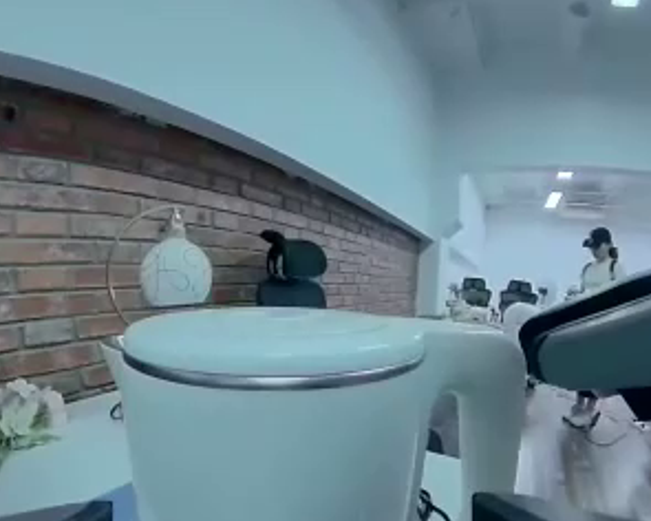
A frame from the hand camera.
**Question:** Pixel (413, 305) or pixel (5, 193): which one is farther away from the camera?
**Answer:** Pixel (413, 305).

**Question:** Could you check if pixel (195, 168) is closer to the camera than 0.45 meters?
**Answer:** No.

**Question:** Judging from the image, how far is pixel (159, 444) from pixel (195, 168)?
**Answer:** 0.936 meters.

